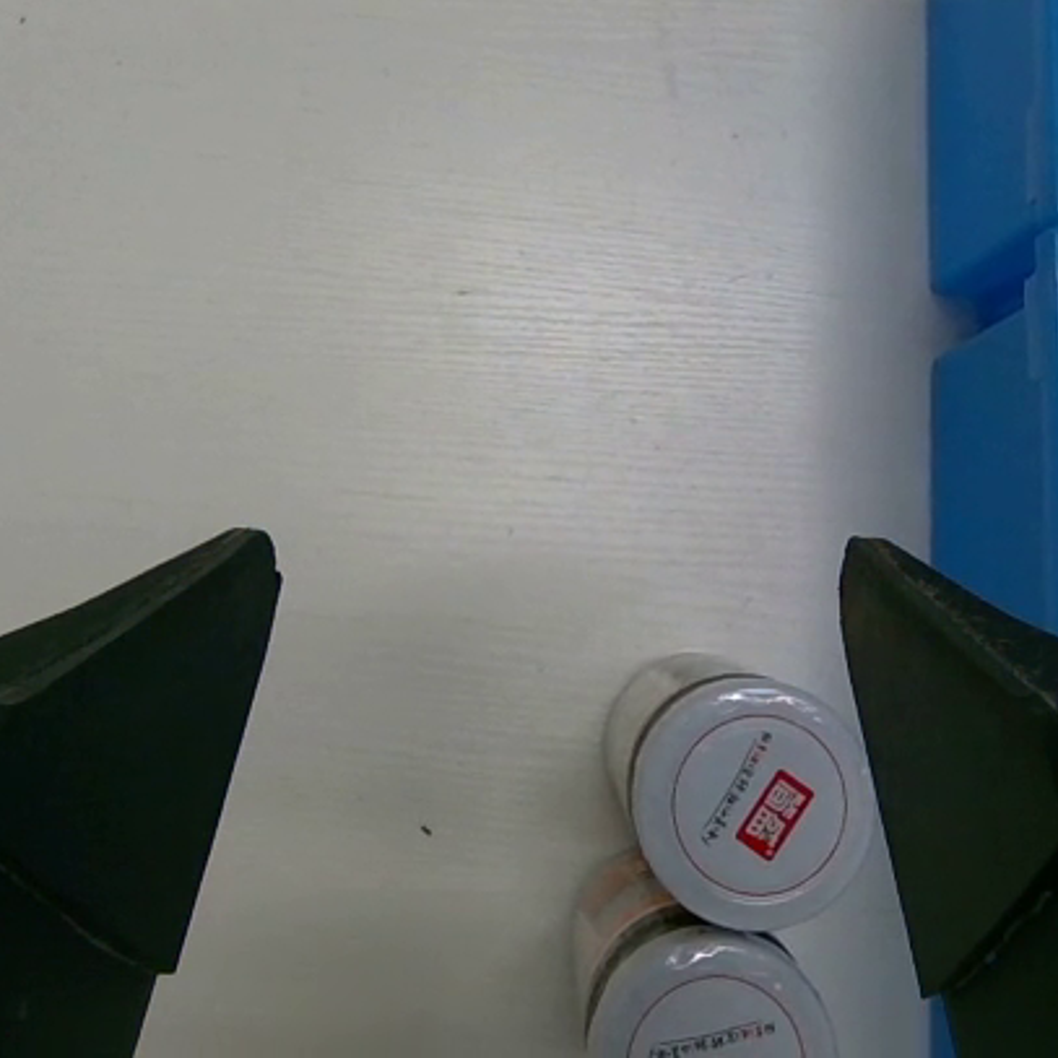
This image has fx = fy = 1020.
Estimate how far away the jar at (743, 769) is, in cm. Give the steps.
Physical size ≈ 5.8 cm
Opposite edges: (687, 905), (779, 685)
Size in the image = √((779 − 687)² + (905 − 685)²) = 238 px
Depth = focal length × physical size ÷ size in the image = 1020 × 5.8 ÷ 238 = 24.9 cm
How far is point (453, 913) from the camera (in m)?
0.336
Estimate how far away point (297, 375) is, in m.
0.355
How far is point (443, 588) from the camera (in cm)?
35.0
